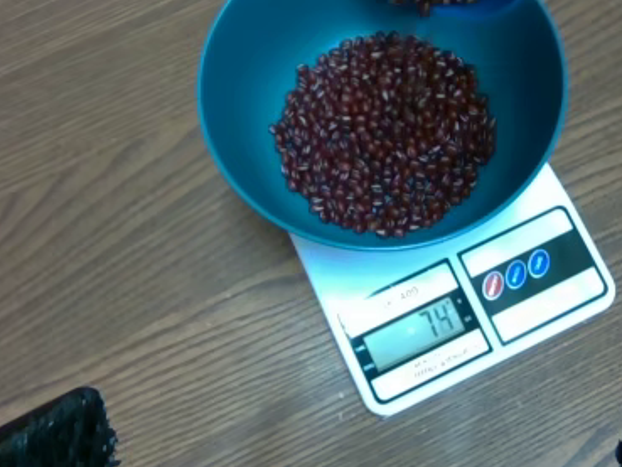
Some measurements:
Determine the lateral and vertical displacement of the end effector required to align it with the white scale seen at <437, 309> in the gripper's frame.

right by 3 cm / down by 10 cm

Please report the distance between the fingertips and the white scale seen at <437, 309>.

21 cm

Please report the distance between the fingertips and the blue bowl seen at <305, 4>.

25 cm

